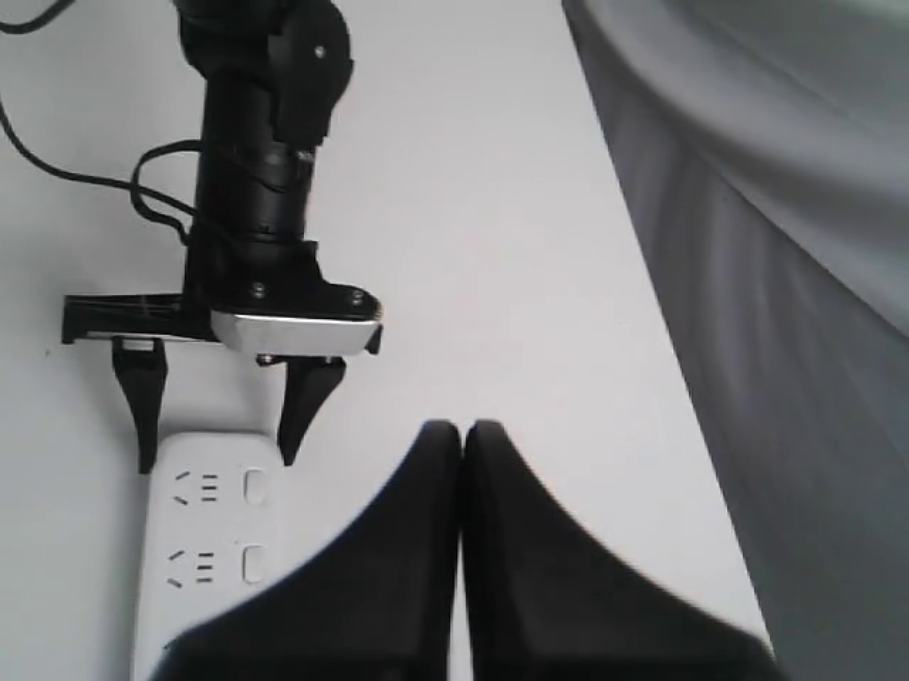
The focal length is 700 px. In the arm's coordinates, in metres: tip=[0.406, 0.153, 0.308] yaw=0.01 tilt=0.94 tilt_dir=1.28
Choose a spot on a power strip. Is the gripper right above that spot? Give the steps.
Power strip: at (213, 528)
Spot straight below the gripper: (210, 651)
Gap right in the picture ≈ -0.012 m
Gap up in the picture ≈ 0.057 m
Picture right, in the arm's axes = (cos(yaw), sin(yaw)) = (cos(0.01), sin(0.01)) = (1.000, 0.010)
Picture up, in the arm's axes = (-sin(yaw), cos(yaw)) = (-0.010, 1.000)
Move = gap right × picture right + gap up × picture up = -0.012 × (1.000, 0.010) + 0.057 × (-0.010, 1.000) = (-0.013, 0.057) m
New position = tip + move = (0.406, 0.153) + (-0.013, 0.057) = (0.393, 0.210) m
Length of the move = √((-0.013)² + 0.057²) = 0.058 m
Lined up (within 0.02 m)? 0.058 ≥ 0.02, so no
